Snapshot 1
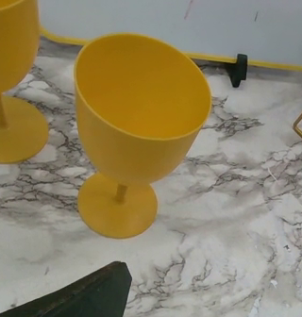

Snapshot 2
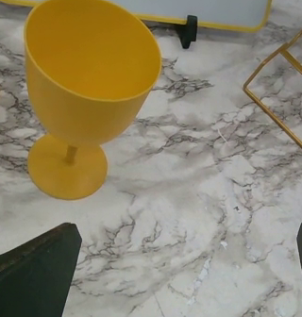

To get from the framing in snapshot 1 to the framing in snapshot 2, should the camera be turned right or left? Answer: Right.
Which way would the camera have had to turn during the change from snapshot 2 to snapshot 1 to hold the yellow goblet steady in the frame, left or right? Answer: Right.
